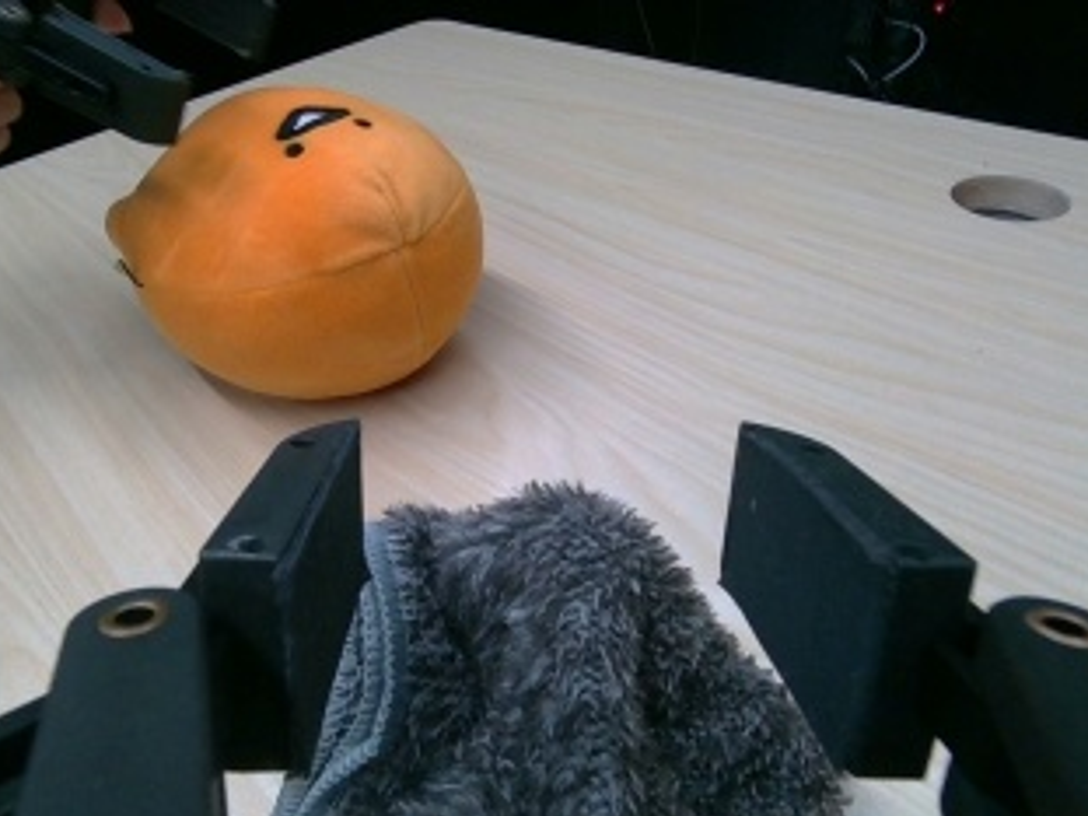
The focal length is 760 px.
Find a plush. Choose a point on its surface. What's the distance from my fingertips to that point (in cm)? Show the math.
Where the fingertips would meet: at (531, 478), depth ≈ 11.2 cm
Plush: at (302, 239), depth ≈ 23.7 cm
Forward = object depth - fingertip depth = 23.7 - 11.2 = 12.5 cm
Right of the fingertips ≈ -6.1 cm
Down from the fingertips ≈ -6.5 cm
Straight-line distance = sqrt(forward^2 + right^2 + down^2) = sqrt(12.5^2 + (-6.1)^2 + (-6.5)^2) = 15.4 cm
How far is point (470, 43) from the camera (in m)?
0.629
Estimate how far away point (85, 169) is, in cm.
51.5
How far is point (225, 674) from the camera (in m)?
0.072
